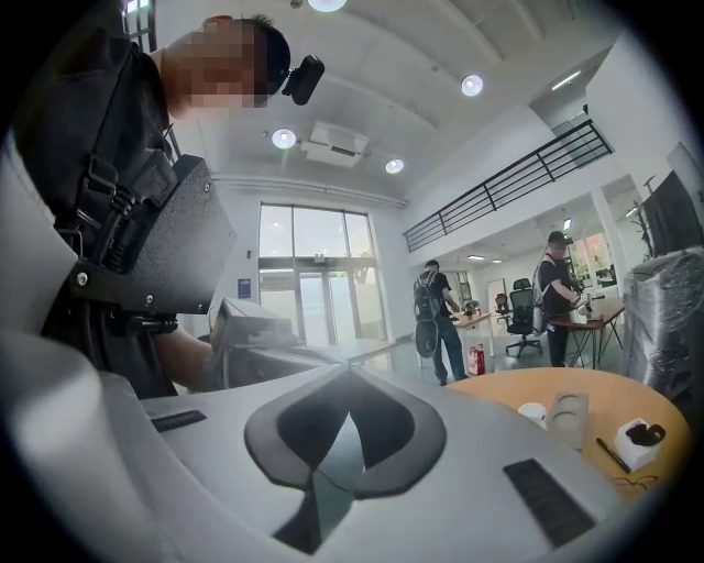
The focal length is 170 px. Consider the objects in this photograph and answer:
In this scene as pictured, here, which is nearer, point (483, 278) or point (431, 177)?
point (431, 177)

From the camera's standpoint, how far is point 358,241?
24.919ft

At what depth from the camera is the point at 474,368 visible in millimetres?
2610

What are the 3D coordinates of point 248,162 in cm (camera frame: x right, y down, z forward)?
(-422.2, -488.0, 535.2)

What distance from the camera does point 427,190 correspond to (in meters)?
6.709

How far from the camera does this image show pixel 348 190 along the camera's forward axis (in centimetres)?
677.3

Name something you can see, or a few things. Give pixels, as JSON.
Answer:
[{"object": "bottle", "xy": [534, 414]}]

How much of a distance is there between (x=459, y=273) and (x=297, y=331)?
10.456m

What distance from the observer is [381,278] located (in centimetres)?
738.2

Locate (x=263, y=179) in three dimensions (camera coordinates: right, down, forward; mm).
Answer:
(-3254, -3767, 5252)

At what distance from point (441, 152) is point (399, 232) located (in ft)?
14.107

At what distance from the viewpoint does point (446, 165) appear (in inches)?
220.30

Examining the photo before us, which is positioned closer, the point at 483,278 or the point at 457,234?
the point at 457,234

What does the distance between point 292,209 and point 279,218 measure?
0.690 meters

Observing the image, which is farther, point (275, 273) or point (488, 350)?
point (275, 273)

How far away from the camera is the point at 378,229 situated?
7.808 m

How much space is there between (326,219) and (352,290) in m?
3.400

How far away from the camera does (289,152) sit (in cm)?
545.7
